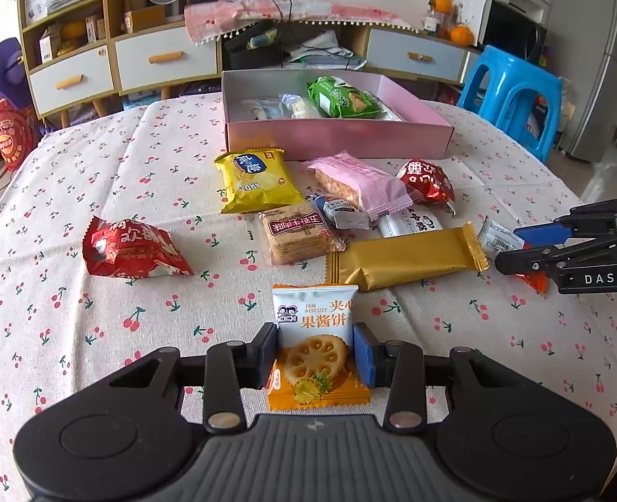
Point (422, 225) is more remote from the camera than point (55, 336) by 0.079m.
Of point (346, 193) and point (323, 99), the more distant from the viewpoint is point (323, 99).
Point (458, 90) sits 1.219m from the camera.
